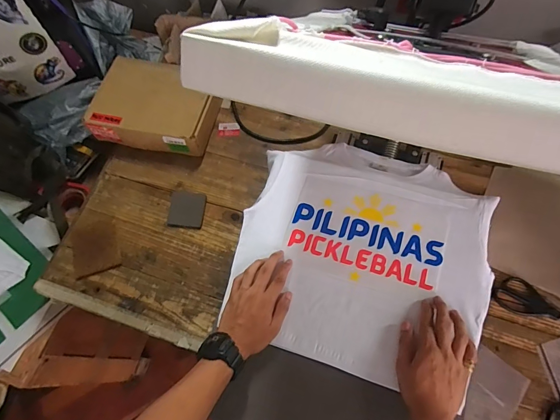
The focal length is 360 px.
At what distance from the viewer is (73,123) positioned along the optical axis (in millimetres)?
879

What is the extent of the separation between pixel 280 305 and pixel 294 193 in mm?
202

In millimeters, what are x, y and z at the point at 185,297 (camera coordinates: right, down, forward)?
(-189, 176, 717)

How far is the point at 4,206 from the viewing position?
868 millimetres

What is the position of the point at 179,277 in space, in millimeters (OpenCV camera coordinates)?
(-205, 139, 731)

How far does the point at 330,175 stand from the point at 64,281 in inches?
23.18

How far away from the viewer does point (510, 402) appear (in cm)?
61.2

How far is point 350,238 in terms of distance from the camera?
0.61 m

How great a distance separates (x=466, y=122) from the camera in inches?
9.67

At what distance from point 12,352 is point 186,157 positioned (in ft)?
1.86

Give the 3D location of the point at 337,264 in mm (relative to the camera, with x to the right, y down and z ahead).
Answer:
(96, 90, 593)

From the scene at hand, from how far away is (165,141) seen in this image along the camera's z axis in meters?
0.78

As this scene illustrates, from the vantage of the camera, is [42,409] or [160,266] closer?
[160,266]

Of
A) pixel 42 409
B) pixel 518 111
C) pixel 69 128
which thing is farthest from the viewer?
pixel 42 409

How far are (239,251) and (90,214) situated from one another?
402mm

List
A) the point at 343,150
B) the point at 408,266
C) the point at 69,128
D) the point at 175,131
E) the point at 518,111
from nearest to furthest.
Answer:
the point at 518,111 < the point at 408,266 < the point at 343,150 < the point at 175,131 < the point at 69,128

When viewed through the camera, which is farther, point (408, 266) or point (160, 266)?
point (160, 266)

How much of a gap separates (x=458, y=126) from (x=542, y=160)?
6.2 cm

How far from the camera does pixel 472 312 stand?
548 mm

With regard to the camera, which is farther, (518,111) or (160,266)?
(160,266)

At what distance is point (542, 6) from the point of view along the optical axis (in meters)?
0.75

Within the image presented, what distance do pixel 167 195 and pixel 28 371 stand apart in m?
0.48

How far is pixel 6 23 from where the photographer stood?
0.72 metres
